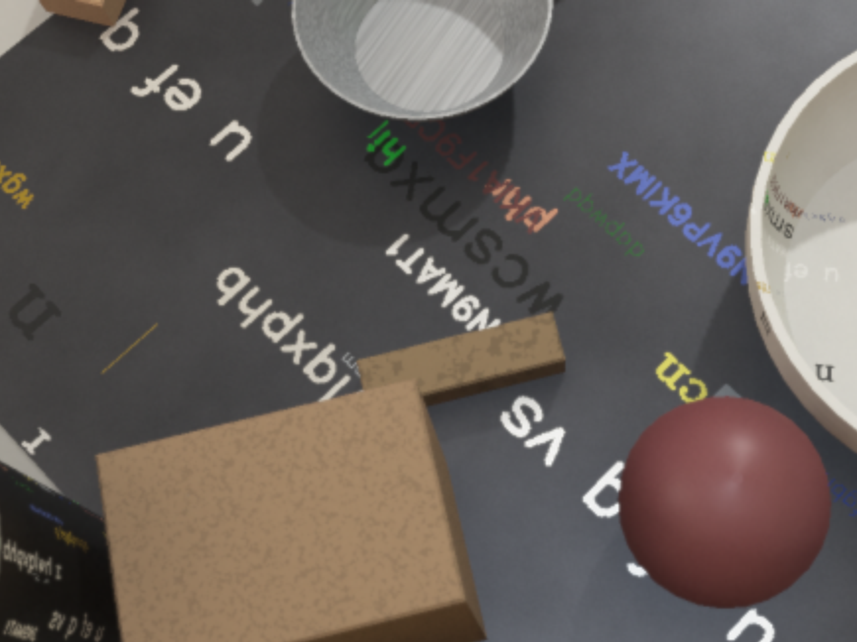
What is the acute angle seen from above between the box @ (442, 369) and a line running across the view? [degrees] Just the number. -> 13
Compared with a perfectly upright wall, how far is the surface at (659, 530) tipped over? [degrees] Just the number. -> 38
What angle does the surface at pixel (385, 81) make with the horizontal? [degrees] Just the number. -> 1
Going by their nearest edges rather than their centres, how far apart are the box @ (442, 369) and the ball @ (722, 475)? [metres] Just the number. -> 0.036
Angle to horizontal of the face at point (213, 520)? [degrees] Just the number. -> 0
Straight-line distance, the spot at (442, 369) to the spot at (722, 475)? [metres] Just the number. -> 0.096
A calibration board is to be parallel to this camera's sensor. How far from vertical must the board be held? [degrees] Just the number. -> 69
